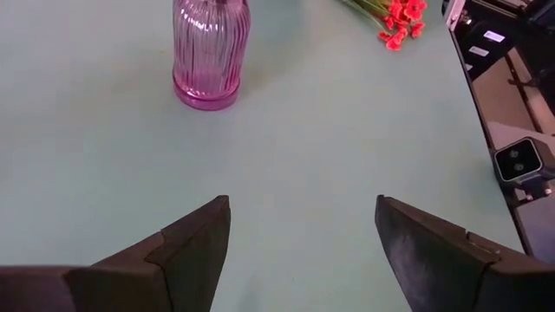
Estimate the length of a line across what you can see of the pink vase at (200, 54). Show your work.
Actual size ≈ 5.6 cm
Opposite edges: (175, 54), (243, 55)
Size in the image = sqrt((243 - 175)^2 + (55 - 54)^2) = 68 px
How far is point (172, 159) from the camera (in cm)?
24.2
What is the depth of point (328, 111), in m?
0.324
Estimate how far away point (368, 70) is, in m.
0.384
